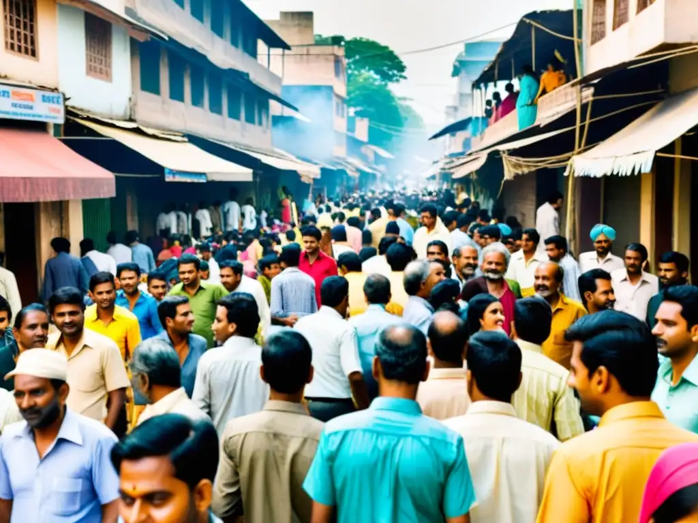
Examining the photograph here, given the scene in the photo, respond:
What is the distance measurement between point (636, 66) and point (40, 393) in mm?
8245

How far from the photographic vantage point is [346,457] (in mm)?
2838

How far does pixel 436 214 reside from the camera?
9.80 m

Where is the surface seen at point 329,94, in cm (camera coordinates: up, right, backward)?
(995, -116, -4906)

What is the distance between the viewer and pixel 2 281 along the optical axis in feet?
24.3

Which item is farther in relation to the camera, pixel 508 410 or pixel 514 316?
pixel 514 316

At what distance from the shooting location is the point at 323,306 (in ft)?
17.5

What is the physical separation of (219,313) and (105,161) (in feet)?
32.9

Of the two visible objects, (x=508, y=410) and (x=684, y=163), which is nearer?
(x=508, y=410)

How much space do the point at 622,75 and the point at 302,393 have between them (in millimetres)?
8004

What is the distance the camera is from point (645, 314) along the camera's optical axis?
7020mm

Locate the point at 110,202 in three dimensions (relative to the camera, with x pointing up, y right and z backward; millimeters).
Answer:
(1093, -4417, -15242)

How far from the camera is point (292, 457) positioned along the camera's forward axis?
3318 millimetres

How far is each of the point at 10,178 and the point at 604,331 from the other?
7817 millimetres

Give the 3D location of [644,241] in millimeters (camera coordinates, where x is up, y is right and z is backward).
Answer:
(277, 4074, -11336)

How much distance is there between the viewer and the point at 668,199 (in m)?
10.8

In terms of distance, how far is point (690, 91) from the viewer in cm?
955

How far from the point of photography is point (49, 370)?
3.16m

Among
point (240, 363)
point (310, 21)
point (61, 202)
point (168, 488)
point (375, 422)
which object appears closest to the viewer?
point (168, 488)

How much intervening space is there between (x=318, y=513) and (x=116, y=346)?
7.27ft

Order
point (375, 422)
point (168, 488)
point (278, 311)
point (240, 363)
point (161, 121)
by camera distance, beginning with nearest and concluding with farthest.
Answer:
point (168, 488) → point (375, 422) → point (240, 363) → point (278, 311) → point (161, 121)

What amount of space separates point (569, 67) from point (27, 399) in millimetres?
17775

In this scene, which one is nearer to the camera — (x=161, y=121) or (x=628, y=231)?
(x=628, y=231)
